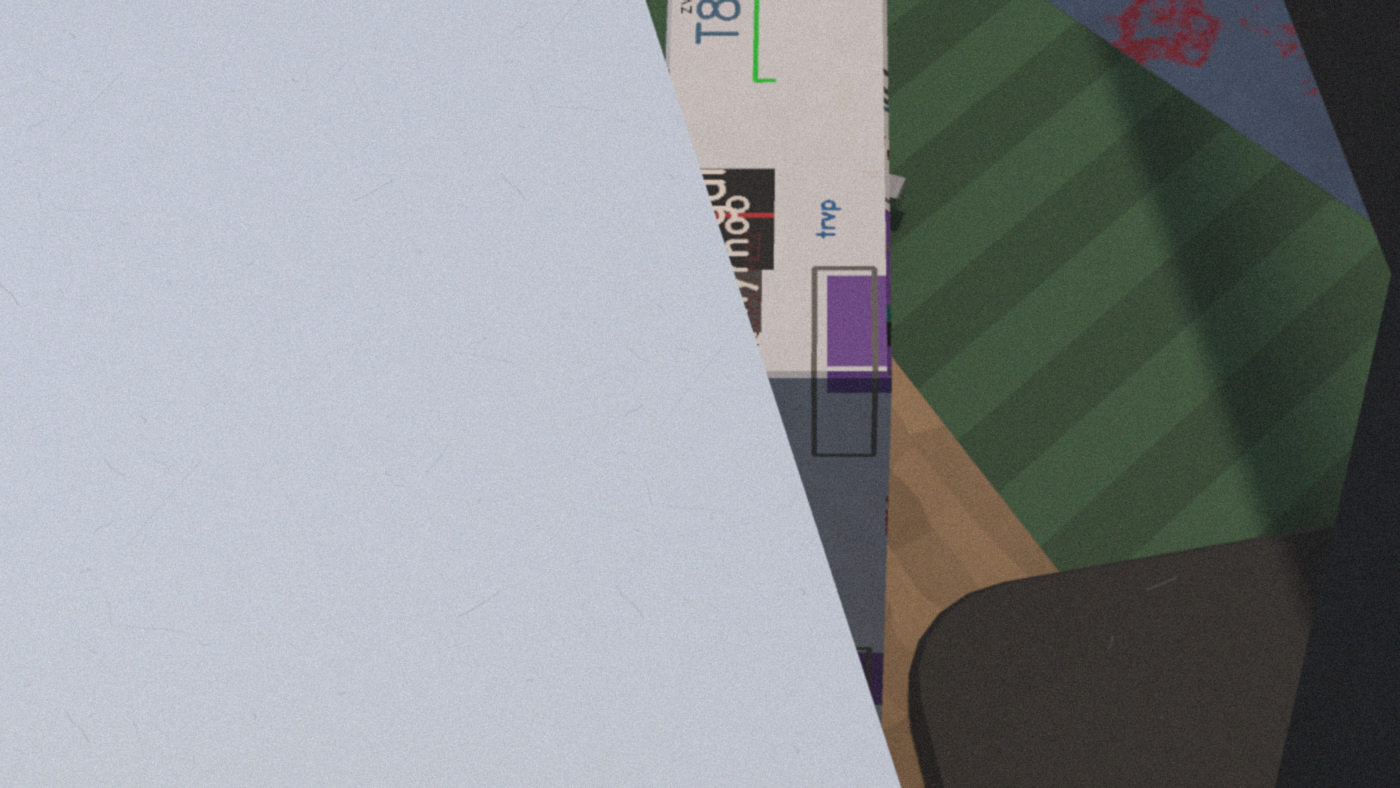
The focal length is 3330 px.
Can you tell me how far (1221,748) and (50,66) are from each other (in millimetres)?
361

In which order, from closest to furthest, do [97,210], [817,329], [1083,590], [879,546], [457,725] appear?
[457,725], [97,210], [817,329], [879,546], [1083,590]

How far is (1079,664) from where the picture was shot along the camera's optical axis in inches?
26.78

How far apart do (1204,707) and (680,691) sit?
368 mm

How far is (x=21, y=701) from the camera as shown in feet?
1.062

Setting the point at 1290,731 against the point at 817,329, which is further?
the point at 1290,731

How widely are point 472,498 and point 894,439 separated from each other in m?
0.396

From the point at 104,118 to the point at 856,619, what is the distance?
258 millimetres

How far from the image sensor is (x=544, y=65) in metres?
0.370

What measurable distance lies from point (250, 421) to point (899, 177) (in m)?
0.425

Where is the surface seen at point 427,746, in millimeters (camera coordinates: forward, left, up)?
(319, 26, -34)

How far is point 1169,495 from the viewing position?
0.716m

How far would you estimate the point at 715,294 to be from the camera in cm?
35.1

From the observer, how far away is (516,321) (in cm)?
34.9

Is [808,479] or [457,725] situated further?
[808,479]

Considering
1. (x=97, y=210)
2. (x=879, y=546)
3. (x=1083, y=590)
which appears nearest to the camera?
(x=97, y=210)

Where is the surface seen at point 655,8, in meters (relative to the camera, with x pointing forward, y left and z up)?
(0.804, 0.011, 0.093)

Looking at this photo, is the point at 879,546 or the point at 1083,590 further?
the point at 1083,590

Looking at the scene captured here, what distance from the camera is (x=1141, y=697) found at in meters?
0.675

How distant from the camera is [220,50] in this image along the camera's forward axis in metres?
0.373

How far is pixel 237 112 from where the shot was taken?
367 mm

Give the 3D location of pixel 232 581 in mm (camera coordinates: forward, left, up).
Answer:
(331, 47, -19)

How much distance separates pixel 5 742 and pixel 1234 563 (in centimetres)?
41.3
